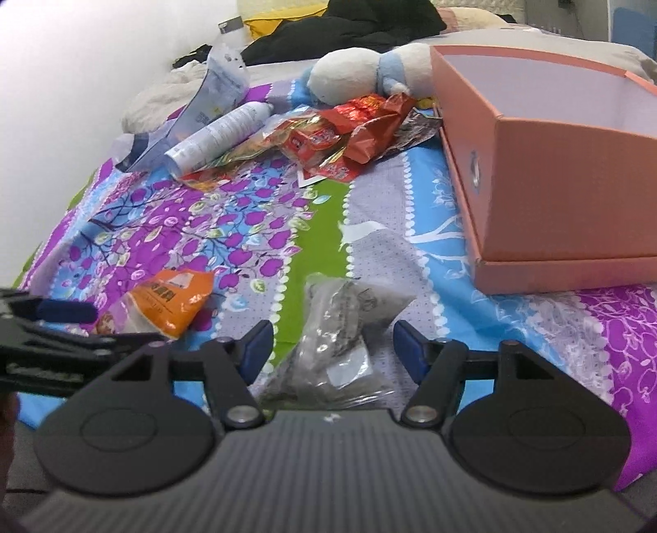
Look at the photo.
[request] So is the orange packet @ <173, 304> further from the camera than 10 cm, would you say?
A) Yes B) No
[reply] A)
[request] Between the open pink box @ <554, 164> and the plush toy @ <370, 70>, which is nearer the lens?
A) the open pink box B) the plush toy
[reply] A)
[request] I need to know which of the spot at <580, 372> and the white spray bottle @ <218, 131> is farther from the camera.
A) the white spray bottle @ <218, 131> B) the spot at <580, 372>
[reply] A)
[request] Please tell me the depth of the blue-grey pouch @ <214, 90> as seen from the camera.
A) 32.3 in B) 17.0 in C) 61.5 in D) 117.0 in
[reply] B)
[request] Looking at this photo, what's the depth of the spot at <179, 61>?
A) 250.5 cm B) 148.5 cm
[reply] B)
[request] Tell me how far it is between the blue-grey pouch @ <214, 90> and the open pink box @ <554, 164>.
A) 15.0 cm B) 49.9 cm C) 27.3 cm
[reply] B)
